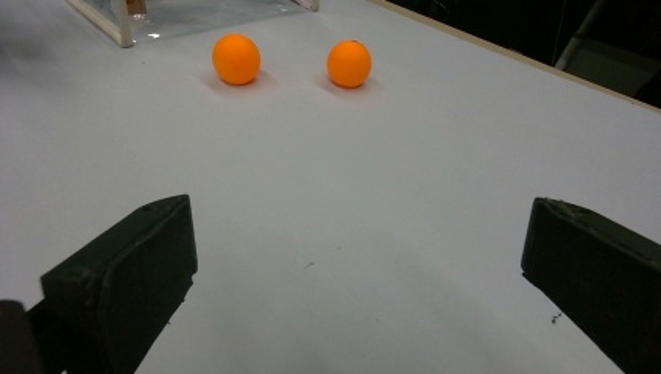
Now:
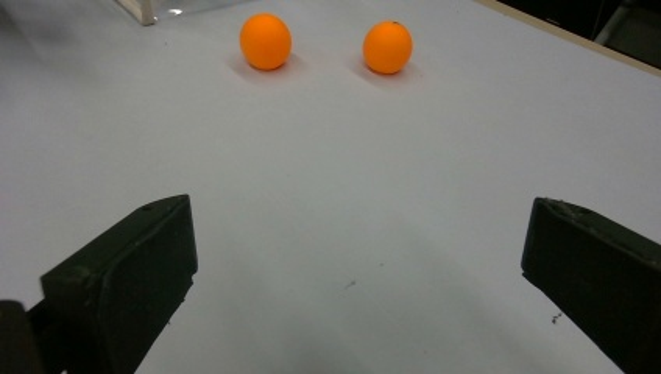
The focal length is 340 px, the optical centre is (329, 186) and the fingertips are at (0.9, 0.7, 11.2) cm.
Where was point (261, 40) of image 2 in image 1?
[233, 58]
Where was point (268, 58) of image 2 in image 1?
[239, 74]
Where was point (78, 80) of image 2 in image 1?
[58, 93]
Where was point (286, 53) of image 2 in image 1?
[255, 70]
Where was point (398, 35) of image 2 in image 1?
[358, 52]
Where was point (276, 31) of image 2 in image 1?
[246, 50]
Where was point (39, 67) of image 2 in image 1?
[21, 82]
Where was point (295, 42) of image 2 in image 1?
[263, 60]
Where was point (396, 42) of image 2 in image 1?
[357, 59]
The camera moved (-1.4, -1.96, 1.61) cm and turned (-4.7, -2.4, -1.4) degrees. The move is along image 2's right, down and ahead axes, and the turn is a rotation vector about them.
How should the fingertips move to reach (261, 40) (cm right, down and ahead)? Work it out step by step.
Match in image 1: (233, 58)
Lens distortion: small
With the camera's turn undone = (233, 58) rotated by (4.7, 2.4, 1.4) degrees = (249, 24)
Disparity in y = 24 - 40 = -16 px
Pixels from centre = 24 - 186 = -162 px
Depth = (focal length * move down - pixels from centre * move ahead) / disparity = (340 * (-1.96) - (-162) * 1.61) / (-16) = (-666.4 - (-260.82)) / (-16) = -405.58 / (-16) = 25.3 cm
Right of the camera = (x - centre x) * depth / focal length = (261 - 329) * 25.3 / 340 = -5.1 cm
Down from the camera = (y - centre y) * depth / focal length = (40 - 186) * 25.3 / 340 = -10.9 cm
Offset = (right, down, depth) - fingertips = (-5.1, -10.9, 25.3) - (0.9, 0.7, 11.2) = (-6.0, -11.6, 14.1) cm
Would closing now pinch that exact spot? no
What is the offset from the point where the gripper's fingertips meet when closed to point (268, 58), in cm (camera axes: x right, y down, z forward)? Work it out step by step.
Match in image 1: (239, 74)
Lens distortion: small
With the camera's turn undone = (239, 74) rotated by (4.7, 2.4, 1.4) degrees = (255, 41)
Disparity in y = 41 - 58 = -17 px
Pixels from centre = 41 - 186 = -145 px
Depth = (focal length * move down - pixels from centre * move ahead) / disparity = (340 * (-1.96) - (-145) * 1.61) / (-17) = (-666.4 - (-233.45)) / (-17) = -432.95 / (-17) = 25.5 cm
Right of the camera = (x - centre x) * depth / focal length = (268 - 329) * 25.5 / 340 = -4.6 cm
Down from the camera = (y - centre y) * depth / focal length = (58 - 186) * 25.5 / 340 = -9.6 cm
Offset = (right, down, depth) - fingertips = (-4.6, -9.6, 25.5) - (0.9, 0.7, 11.2) = (-5.5, -10.3, 14.3) cm
Would closing now pinch that exact spot? no
